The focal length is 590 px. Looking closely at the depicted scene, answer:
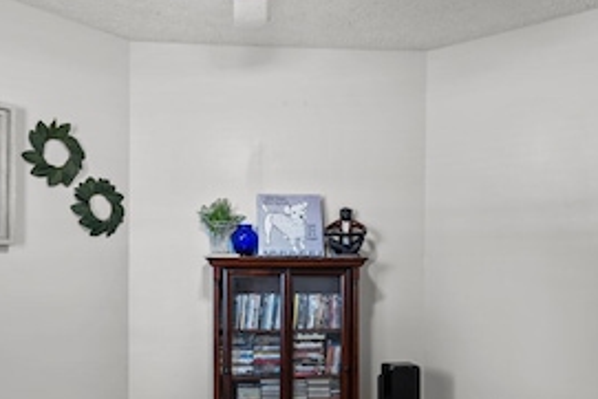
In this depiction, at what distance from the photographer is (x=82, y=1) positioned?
9.80 ft

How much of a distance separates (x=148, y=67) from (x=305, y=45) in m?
0.90

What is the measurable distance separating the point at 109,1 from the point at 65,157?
80 centimetres

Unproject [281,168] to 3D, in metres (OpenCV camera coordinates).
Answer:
(-0.11, -0.16, 3.48)

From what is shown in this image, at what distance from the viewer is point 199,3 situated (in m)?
3.01

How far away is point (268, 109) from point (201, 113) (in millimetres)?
381

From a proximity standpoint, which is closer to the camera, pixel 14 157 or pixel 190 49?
pixel 14 157

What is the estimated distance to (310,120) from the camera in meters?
3.54

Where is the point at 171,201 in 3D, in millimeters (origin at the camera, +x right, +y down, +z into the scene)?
(-735, 30, 3372)

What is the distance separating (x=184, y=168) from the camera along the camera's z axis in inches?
134

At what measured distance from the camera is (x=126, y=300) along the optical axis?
3266 millimetres

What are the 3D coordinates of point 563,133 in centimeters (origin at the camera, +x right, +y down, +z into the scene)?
(135, -31, 317)

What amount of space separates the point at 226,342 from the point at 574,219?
6.19 feet

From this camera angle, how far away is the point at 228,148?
3455 millimetres

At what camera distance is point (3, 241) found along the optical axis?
8.97ft

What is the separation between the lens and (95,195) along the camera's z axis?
3178 mm

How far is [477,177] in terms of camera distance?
343cm

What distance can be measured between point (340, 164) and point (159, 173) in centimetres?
105

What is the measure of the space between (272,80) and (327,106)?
353 millimetres

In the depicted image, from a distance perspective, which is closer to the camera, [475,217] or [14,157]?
[14,157]
